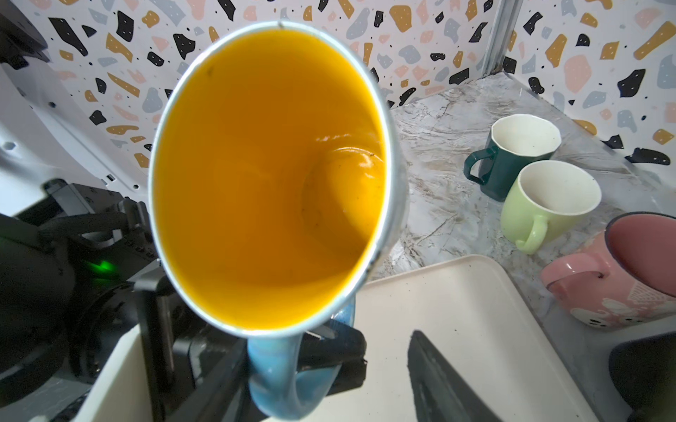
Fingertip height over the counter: 10.9 inches
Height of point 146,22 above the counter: 11.2 inches
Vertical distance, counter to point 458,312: 0.0 inches
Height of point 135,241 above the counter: 9.7 inches
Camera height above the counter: 14.9 inches
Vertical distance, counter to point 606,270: 4.2 inches
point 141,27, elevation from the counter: 11.0 inches
